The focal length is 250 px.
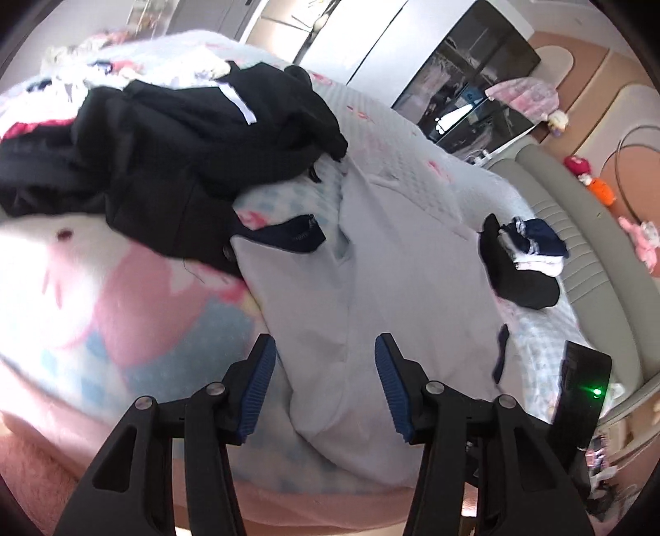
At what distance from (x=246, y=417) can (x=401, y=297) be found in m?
0.201

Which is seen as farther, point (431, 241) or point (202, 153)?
point (431, 241)

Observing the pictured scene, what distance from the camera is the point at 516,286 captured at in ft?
1.553

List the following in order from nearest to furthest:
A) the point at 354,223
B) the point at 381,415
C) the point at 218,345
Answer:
the point at 218,345, the point at 381,415, the point at 354,223

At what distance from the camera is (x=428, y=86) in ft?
4.780

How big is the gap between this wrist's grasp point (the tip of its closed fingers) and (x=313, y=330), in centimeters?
4.5

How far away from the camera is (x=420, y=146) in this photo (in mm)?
918

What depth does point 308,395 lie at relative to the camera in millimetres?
143

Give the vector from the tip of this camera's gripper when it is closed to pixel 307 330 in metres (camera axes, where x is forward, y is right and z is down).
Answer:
(0.042, -0.010, 0.004)

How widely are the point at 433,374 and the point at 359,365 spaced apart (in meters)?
0.091

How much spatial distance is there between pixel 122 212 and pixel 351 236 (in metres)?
0.210

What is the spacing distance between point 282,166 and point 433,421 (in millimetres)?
293

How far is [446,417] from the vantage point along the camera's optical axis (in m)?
0.061

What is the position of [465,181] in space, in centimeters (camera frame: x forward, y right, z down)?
(89.1, 59.2, -38.8)

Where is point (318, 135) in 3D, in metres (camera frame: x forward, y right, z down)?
(0.370, -0.008, -0.225)

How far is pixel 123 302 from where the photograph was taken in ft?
0.295

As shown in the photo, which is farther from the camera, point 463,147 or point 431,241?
point 463,147

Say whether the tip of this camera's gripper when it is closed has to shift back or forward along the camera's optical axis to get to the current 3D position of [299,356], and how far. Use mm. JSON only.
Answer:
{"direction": "forward", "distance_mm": 23}

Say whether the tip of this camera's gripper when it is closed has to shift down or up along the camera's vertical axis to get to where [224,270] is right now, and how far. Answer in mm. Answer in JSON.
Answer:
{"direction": "up", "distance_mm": 37}

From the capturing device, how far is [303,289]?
0.194m

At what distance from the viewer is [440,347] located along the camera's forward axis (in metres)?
0.240

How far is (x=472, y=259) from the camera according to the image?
0.441m

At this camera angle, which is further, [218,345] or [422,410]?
[218,345]

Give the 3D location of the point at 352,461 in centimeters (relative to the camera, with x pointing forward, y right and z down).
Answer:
(13.5, 1.9, 12.5)

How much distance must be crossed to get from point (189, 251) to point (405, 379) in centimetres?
13.5

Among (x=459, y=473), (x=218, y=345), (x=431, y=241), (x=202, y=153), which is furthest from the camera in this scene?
(x=431, y=241)
